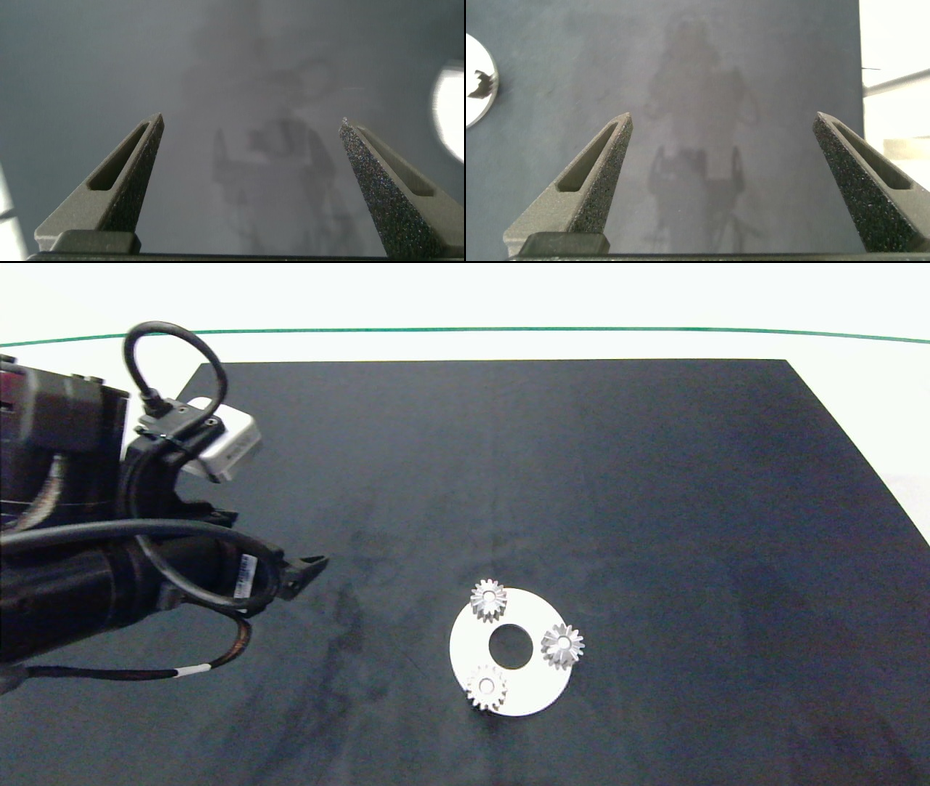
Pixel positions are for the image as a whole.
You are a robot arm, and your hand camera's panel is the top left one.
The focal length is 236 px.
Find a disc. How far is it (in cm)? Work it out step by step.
Pixel: (452, 109)
Endpoints: (447, 61), (447, 150)
Apparent size = 150 - 61 = 89 px
True size: about 8.5 cm
Distance = focal length * true size / apparent size = 236 * 8.5 / 89 = 22.5 cm
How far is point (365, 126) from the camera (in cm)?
23.9
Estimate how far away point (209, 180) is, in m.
0.27
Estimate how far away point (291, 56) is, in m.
0.25
